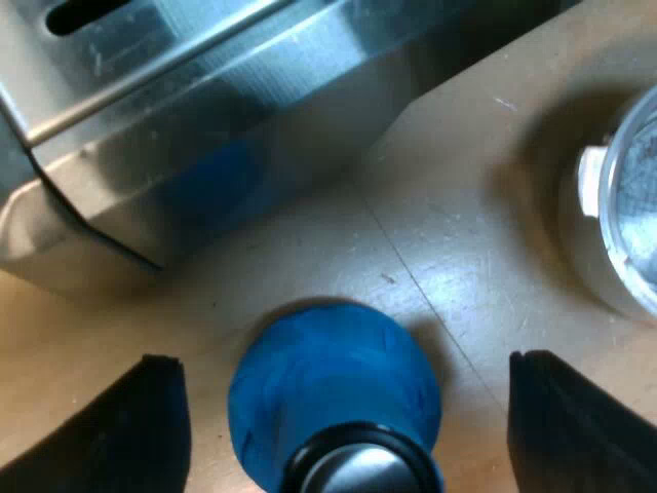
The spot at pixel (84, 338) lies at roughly 6.1 in from the camera.
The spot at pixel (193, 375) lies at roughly 6.2 in from the camera.
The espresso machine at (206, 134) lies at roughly 4.1 in from the camera.
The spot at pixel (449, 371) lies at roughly 6.3 in from the camera.
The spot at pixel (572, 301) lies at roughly 6.4 in from the camera.
